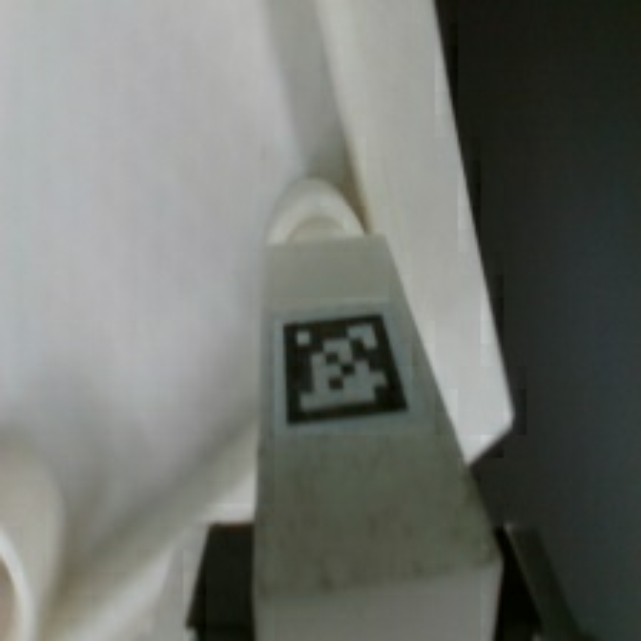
<question>Please tell me the depth of the spot at <21, 175> as seen from the camera. In cm, please.</question>
<answer>approximately 13.8 centimeters</answer>
<question>How far is the spot at <61, 190> to the spot at <436, 299>? In cm, please.</question>
<answer>approximately 11.5 centimeters</answer>
<question>What depth would a depth sensor at the camera report for the spot at <465, 324>? In cm, please.</question>
<answer>approximately 13.3 centimeters</answer>
<question>Estimate the camera's range to the spot at <61, 190>. In cm, please.</question>
<answer>approximately 14.0 centimeters</answer>
<question>Camera distance of the spot at <218, 158>? In cm, please.</question>
<answer>approximately 14.3 centimeters</answer>
<question>depth from camera for the spot at <115, 273>
In cm, please.</question>
<answer>approximately 14.5 centimeters</answer>
